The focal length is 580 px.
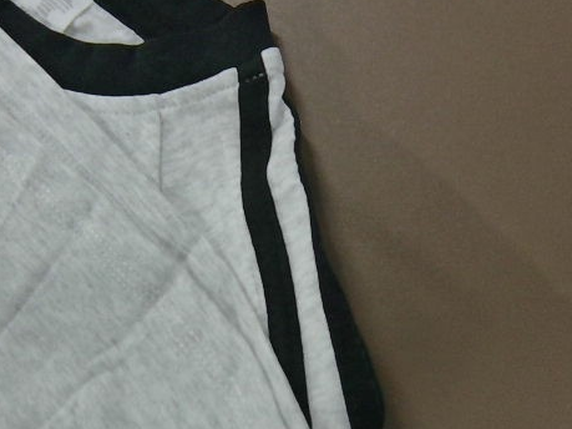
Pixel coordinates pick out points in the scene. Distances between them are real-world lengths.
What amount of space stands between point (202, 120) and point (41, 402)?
0.118m

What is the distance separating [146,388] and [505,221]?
136 mm

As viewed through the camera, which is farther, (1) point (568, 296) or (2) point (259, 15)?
(2) point (259, 15)

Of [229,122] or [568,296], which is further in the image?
[229,122]

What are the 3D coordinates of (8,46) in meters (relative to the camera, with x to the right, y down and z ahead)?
(-0.112, -0.068, 0.230)

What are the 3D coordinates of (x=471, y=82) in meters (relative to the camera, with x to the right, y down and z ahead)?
(0.065, -0.046, 0.207)

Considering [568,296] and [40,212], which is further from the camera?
[40,212]

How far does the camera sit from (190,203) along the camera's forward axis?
21.0 cm

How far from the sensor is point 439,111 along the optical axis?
0.207 meters

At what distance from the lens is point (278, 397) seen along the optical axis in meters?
0.188

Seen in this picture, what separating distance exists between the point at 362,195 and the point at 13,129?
13.8 cm

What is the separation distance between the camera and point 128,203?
0.210m

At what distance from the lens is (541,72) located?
20.5cm

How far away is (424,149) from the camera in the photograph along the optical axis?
0.675ft

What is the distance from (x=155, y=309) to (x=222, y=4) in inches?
4.63

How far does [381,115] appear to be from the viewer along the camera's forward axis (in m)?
0.209

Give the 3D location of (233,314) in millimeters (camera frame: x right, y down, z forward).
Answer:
(-18, 35, 198)

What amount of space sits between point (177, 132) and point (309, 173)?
52 mm

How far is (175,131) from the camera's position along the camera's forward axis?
217mm

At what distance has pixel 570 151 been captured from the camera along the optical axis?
0.200 metres

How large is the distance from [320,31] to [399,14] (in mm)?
29
